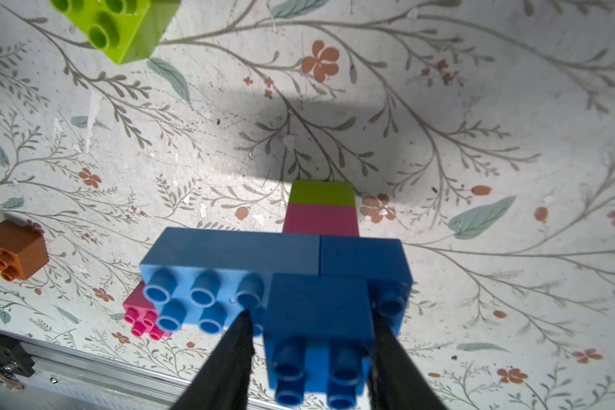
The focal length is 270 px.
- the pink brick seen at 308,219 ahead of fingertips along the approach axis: 36 mm
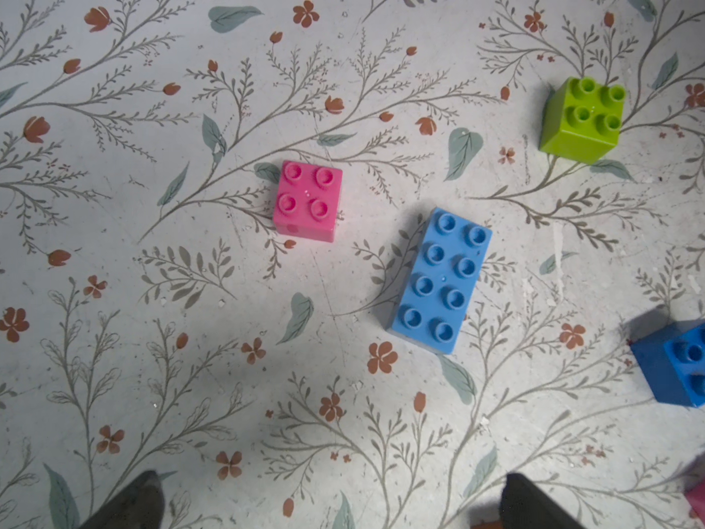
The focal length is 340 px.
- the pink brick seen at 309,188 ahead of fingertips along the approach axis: 115 mm
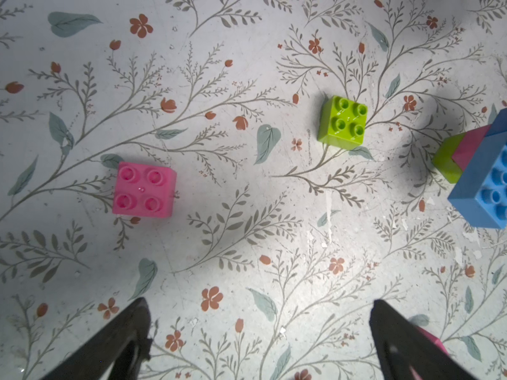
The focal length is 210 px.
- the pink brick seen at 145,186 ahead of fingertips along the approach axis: 62 mm
